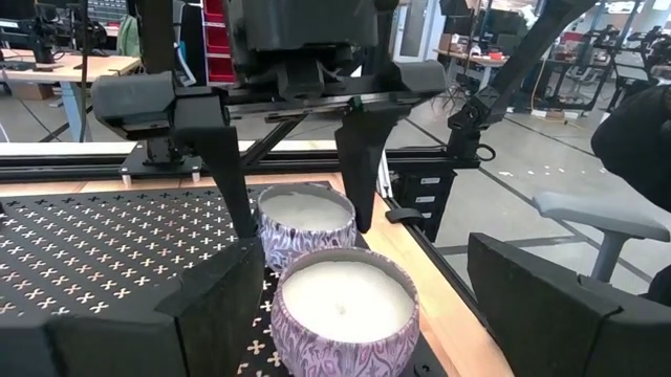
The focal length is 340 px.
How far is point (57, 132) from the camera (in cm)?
267.9
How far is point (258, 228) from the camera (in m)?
0.194
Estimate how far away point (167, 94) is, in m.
0.153
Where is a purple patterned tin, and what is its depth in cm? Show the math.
Location: (304, 209)
Edge pixels: (259, 233), (354, 208)
Span in pixels = sqrt((354 - 259)^2 + (233 - 208)^2) = 98 px
Actual span: about 5.9 cm
Depth = focal length * actual span / span in pixels = 340 * 5.9 / 98 = 20.5 cm
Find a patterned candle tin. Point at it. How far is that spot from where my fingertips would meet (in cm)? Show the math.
Where the fingertips would meet: pixel (369, 250), depth: about 11.0 cm
Patterned candle tin: pixel (287, 241), depth: about 18.0 cm
Forward = object depth - fingertip depth = 18.0 - 11.0 = 7.0 cm
Right of the fingertips: about -3.7 cm
Down from the fingertips: about 0.7 cm
Straight-line distance = sqrt(forward^2 + right^2 + down^2) = sqrt(7.0^2 + (-3.7)^2 + 0.7^2) = 7.9 cm
